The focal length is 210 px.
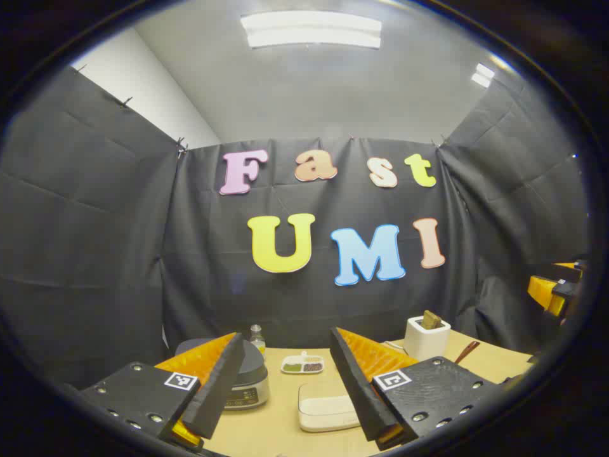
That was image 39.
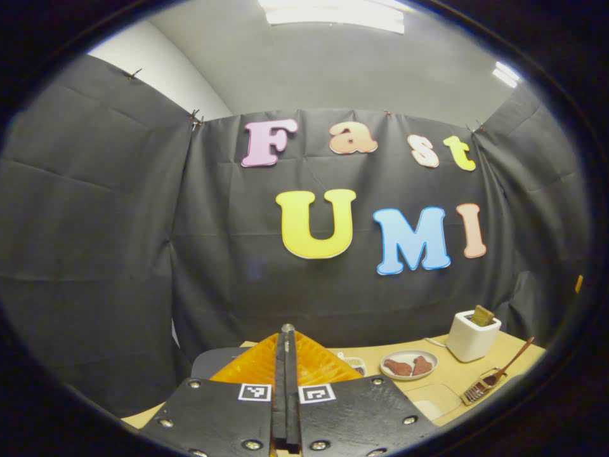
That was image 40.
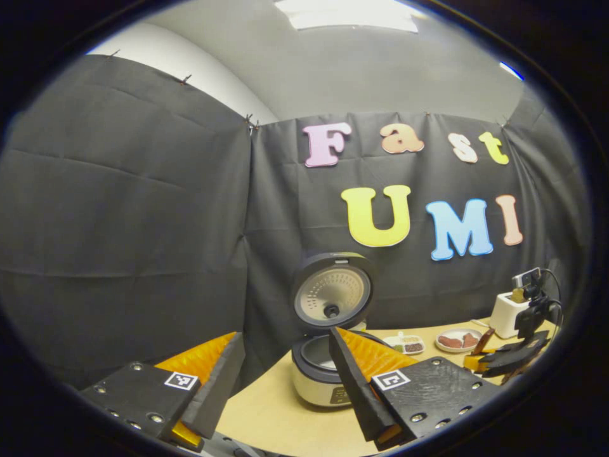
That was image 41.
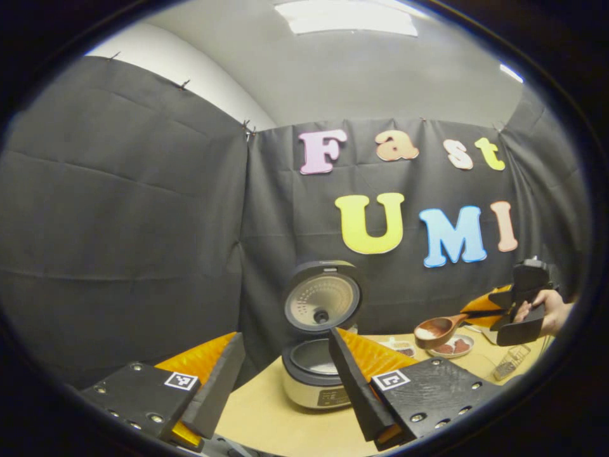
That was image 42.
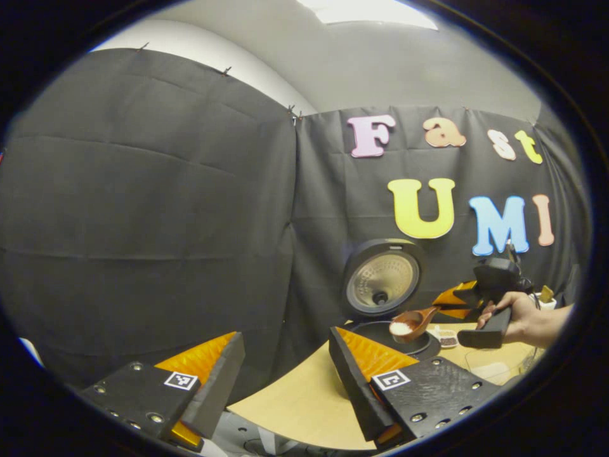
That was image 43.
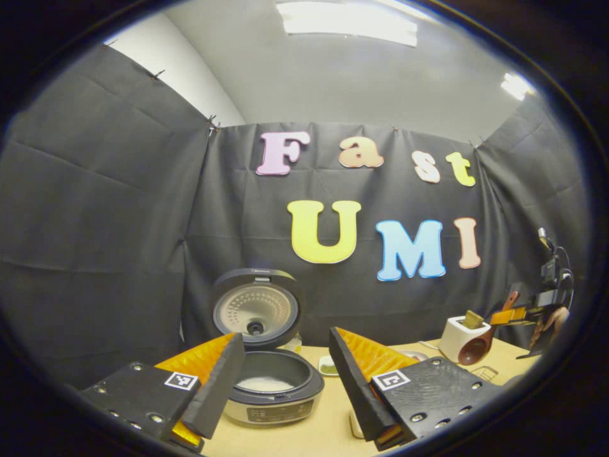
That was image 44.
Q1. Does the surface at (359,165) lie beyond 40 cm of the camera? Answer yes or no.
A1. yes

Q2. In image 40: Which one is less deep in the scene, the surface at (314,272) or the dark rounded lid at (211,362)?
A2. Looks like the dark rounded lid at (211,362).

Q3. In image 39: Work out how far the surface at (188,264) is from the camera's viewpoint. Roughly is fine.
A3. Somewhere near 99 cm.

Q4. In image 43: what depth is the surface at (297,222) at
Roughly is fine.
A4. Roughly 116 cm.

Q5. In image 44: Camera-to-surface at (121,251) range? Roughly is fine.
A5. The surface at (121,251) sits about 57 cm away.

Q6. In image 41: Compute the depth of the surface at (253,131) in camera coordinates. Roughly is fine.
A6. I'd estimate 131 cm.

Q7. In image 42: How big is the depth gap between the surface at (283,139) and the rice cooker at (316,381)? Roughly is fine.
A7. I'd say 92 cm.

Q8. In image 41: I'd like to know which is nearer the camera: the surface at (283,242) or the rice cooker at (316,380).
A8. The closer one is the rice cooker at (316,380).

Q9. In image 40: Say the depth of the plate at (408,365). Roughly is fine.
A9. That's 48 cm.

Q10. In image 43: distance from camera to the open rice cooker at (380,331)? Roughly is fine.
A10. About 51 cm.

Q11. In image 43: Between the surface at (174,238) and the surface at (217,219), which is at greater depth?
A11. The surface at (217,219), it's more distant.

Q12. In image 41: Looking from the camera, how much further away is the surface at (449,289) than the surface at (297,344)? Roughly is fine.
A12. Roughly 32 cm farther from the camera.

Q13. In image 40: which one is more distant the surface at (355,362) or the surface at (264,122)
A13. The surface at (264,122) sits farther back.

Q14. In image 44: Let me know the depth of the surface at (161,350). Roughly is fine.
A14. 63 cm from the camera.

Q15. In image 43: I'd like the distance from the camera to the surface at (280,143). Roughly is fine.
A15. Around 116 cm.

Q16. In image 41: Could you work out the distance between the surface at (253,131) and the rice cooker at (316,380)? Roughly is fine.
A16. Looks like 161 cm.

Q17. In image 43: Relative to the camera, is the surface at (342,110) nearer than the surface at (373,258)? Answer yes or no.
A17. no

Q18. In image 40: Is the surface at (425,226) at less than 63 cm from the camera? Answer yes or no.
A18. no

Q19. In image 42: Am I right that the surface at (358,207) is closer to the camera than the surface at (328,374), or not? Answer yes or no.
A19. no

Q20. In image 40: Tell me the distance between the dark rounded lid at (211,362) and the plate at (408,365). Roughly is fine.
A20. Approximately 63 cm.

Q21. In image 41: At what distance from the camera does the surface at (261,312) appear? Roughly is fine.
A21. It's about 103 cm away.

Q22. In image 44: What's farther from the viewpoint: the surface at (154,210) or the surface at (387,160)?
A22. The surface at (387,160) is deeper.

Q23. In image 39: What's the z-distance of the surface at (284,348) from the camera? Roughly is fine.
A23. It's 87 cm away.

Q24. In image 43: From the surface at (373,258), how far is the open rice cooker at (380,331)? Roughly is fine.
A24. I'd say 27 cm.

